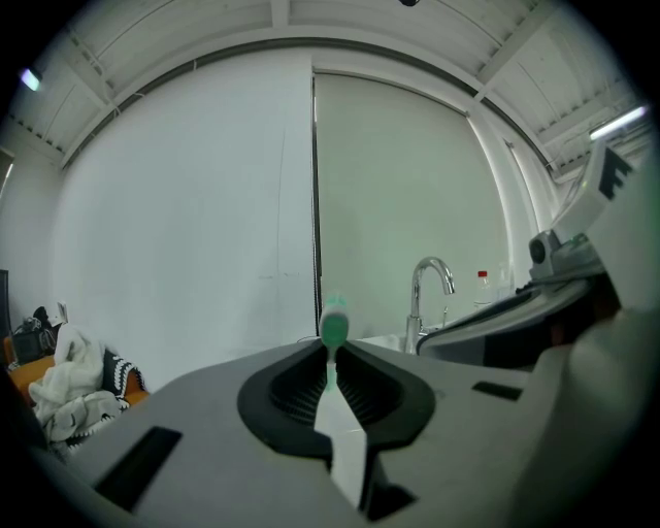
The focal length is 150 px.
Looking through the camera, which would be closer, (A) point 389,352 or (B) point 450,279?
(A) point 389,352

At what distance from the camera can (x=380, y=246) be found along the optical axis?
62.2 cm

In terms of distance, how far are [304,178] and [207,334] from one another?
54.1 centimetres

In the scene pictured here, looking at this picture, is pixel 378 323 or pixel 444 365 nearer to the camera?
pixel 444 365

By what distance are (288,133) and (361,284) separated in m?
0.624

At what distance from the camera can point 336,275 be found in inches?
22.88

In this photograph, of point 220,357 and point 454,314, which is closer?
point 220,357

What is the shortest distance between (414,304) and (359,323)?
264 mm

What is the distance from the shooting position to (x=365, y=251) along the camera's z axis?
2.001 ft

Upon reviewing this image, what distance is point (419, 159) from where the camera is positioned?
0.728 m

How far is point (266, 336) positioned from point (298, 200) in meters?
0.388

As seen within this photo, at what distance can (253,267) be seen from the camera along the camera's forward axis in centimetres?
39.0

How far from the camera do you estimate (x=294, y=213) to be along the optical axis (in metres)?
0.418

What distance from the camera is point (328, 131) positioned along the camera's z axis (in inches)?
25.93

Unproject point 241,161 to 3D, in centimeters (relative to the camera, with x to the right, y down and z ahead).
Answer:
(-29.3, -33.7, 41.8)

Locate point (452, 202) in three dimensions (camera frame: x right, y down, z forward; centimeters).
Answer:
(69.7, -35.1, 72.9)

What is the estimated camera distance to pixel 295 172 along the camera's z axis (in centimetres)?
43.3

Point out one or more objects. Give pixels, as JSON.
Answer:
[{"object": "toothbrush", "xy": [334, 328]}]
